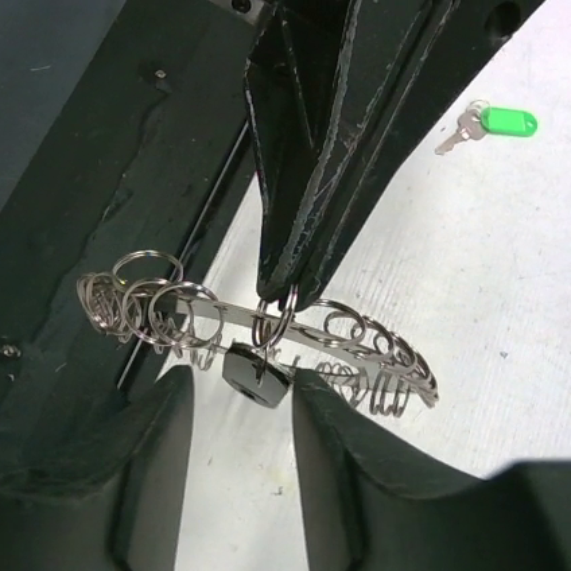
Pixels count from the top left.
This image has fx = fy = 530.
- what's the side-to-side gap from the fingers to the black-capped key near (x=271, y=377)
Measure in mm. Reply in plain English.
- Something like 9 millimetres to the right.
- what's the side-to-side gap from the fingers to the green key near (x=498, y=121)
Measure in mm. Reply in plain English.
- Something like 202 millimetres to the right.
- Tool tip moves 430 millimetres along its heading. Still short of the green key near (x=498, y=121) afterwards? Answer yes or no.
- No.
